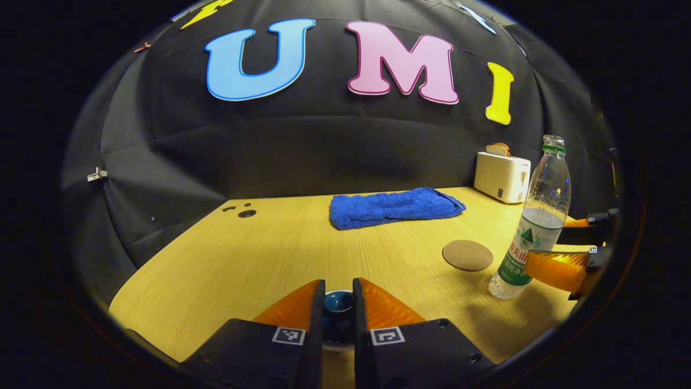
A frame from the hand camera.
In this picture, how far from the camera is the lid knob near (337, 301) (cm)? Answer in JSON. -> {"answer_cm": 10.9}
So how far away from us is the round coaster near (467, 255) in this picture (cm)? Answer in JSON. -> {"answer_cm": 24.7}
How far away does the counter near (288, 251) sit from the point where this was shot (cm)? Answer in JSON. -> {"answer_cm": 30.4}
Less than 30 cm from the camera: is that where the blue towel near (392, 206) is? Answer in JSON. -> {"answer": false}
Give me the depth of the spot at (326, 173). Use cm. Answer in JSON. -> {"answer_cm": 54.0}
